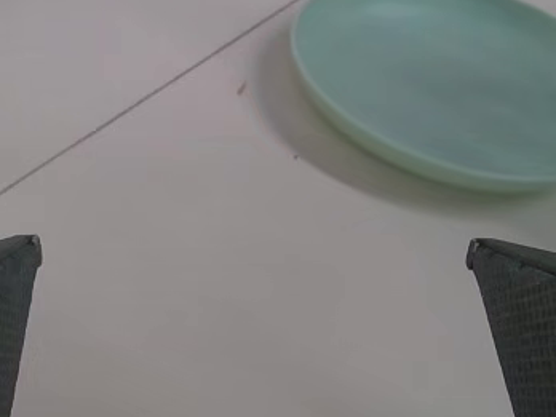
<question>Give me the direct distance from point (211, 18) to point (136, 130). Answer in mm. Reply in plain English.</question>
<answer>The Euclidean distance from point (211, 18) to point (136, 130) measures 118 mm.</answer>
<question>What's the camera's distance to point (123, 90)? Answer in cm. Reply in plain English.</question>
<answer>From where the picture was taken, point (123, 90) is about 33.5 cm away.</answer>
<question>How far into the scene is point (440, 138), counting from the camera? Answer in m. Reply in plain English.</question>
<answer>Measured from the camera, point (440, 138) is 0.339 m away.</answer>
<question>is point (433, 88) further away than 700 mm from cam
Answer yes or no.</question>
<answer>no</answer>
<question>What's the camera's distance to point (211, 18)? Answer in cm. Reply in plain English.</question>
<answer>Along the camera's viewing axis, point (211, 18) is 39.7 cm out.</answer>
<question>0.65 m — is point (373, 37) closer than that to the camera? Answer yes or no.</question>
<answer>yes</answer>
